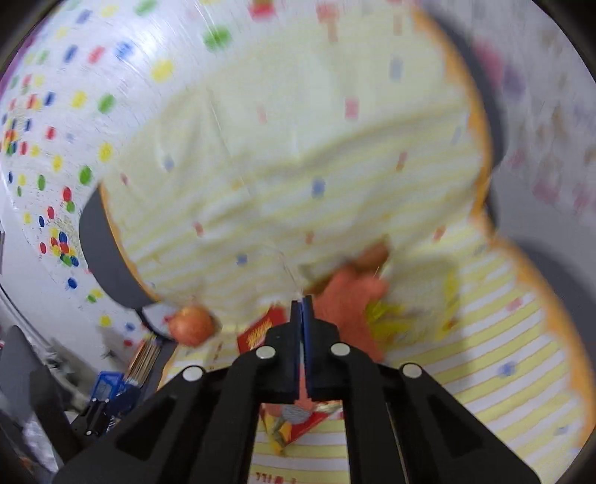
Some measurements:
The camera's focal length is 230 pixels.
The distance between the lens and the spot at (148, 144) is 25 centimeters.
Of the spot at (437, 82) and the spot at (184, 222), the shallower in depth is the spot at (437, 82).
Comparing how far the spot at (268, 262) and the spot at (466, 336) are from the camera, the nearer is the spot at (466, 336).
Judging by eye, the spot at (379, 284) is 25 centimeters from the camera.
The range from the camera to the spot at (276, 69) is 21 centimeters.
In the real scene, the spot at (379, 284) and the spot at (276, 69) are separated by 28 centimeters, point to point.
